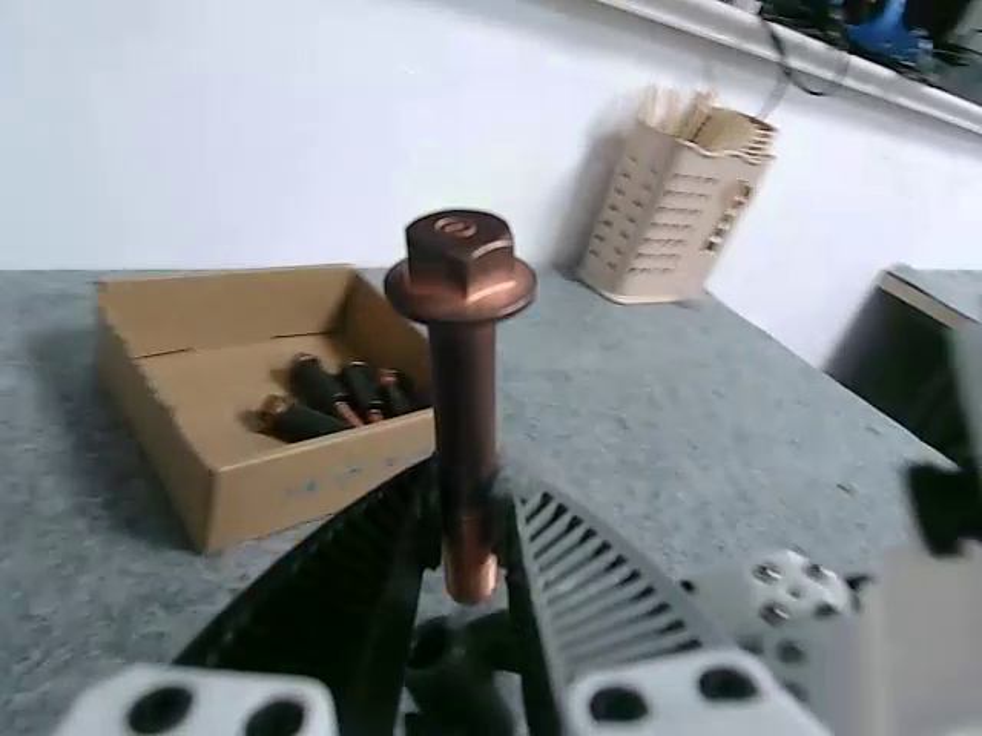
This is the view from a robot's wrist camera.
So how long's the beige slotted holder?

roughly 201 mm

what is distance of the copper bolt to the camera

roughly 110 mm

